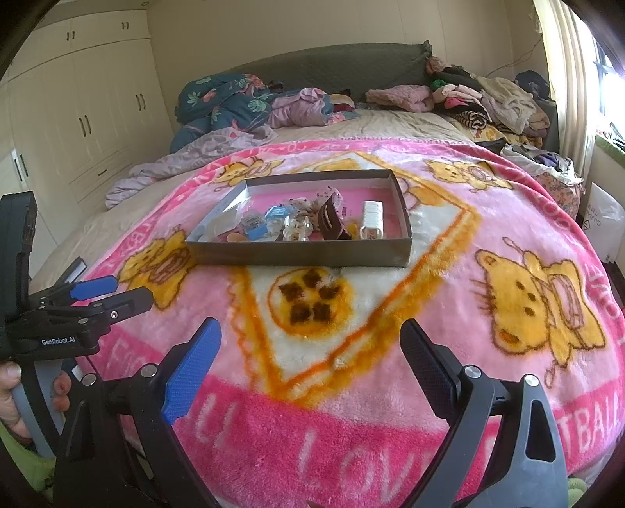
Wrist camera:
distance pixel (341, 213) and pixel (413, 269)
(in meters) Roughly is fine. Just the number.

0.15

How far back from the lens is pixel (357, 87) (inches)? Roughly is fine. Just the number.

62

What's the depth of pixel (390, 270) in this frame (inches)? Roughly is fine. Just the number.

10

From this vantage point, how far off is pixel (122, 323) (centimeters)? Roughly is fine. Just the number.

26

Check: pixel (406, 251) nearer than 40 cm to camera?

yes

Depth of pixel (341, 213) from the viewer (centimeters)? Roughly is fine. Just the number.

37

